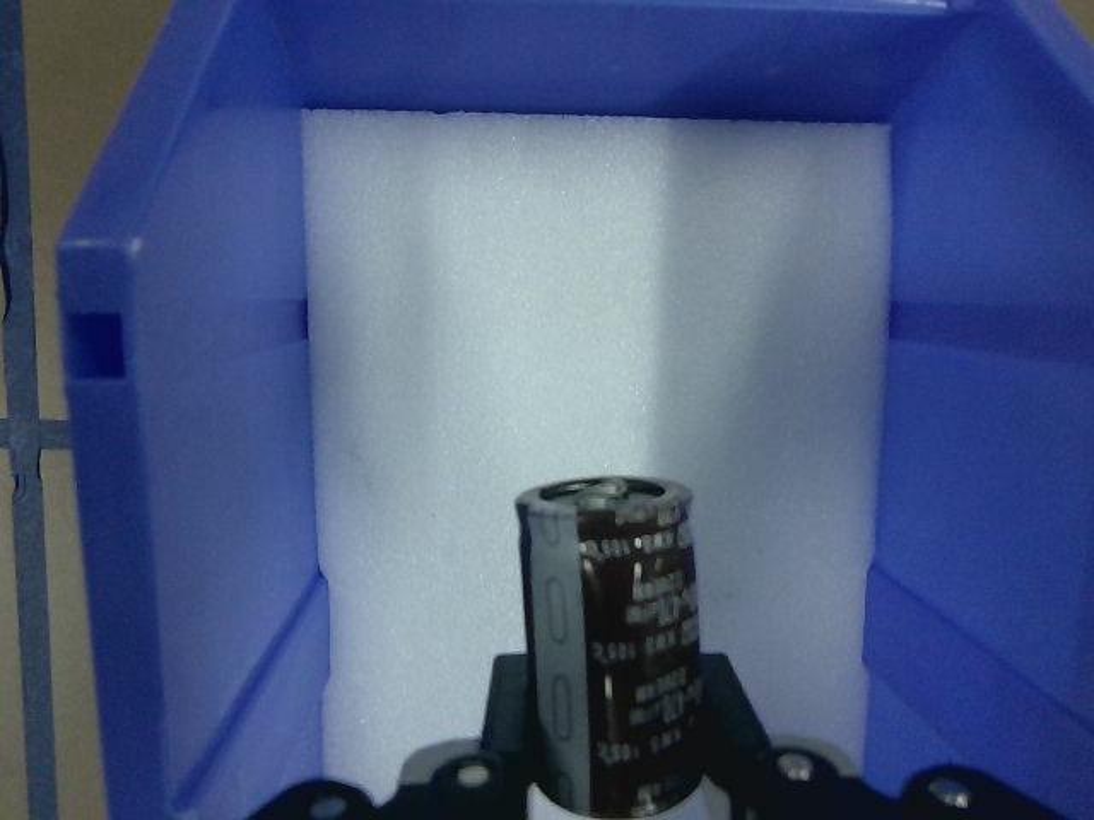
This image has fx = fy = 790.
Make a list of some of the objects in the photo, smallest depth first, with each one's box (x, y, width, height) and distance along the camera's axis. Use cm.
- blue plastic bin: [60, 0, 1034, 820]; 14.7 cm
- white foam sheet: [303, 111, 588, 689]; 24.5 cm

